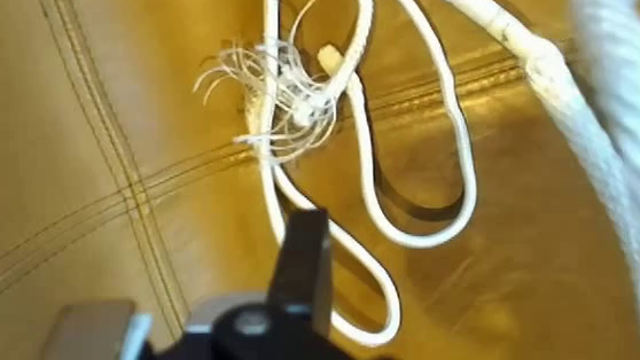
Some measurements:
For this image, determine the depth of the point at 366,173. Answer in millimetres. From the viewpoint of this photo, the point at 366,173 is 438 mm away.
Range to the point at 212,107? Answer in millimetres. The distance between the camera and the point at 212,107 comes out to 444 mm.
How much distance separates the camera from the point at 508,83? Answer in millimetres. The point at 508,83 is at a depth of 418 mm.
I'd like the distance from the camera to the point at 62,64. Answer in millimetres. Relative to the camera, the point at 62,64 sits at a depth of 416 mm.
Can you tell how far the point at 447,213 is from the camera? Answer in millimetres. Judging by eye, the point at 447,213 is 441 mm from the camera.
